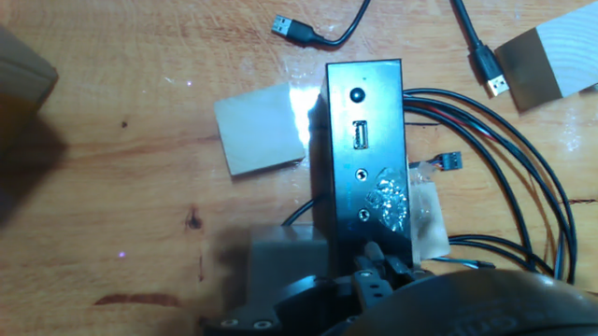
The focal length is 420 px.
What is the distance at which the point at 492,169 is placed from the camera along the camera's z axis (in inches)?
12.56

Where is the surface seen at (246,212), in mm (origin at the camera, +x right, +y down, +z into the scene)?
(-43, 31, 311)

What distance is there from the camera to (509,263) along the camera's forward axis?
0.320 m

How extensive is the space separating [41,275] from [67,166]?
81 mm

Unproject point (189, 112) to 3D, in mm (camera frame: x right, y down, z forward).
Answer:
(-85, -42, 310)

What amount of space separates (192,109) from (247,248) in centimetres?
11.0

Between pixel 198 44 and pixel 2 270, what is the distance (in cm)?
21.5

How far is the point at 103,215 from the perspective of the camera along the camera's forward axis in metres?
0.306

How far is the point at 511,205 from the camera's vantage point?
32.0cm

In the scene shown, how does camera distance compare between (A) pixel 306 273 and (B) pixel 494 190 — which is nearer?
(A) pixel 306 273

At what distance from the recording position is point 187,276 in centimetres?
30.9

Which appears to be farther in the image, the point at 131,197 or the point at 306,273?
the point at 131,197

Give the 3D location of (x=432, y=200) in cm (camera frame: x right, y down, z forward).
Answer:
(8.0, 1.9, 26.7)

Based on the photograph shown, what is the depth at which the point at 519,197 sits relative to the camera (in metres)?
0.321

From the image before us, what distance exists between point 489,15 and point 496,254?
18.0 cm

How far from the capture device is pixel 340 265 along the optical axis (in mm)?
233

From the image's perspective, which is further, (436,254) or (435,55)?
(435,55)

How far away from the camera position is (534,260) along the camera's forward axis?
317 mm

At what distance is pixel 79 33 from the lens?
1.005 feet
